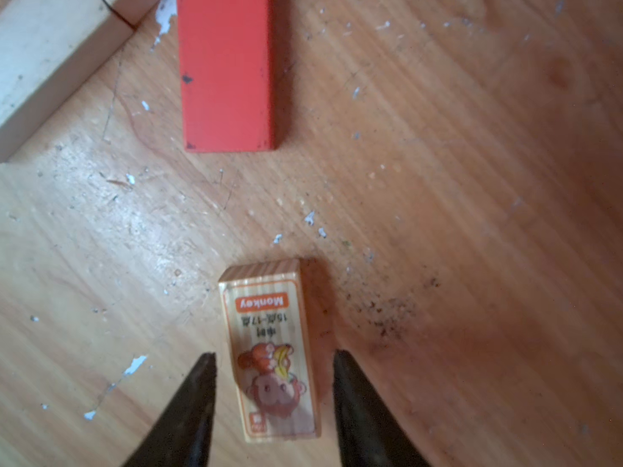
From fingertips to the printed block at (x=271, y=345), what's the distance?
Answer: ~8 mm.
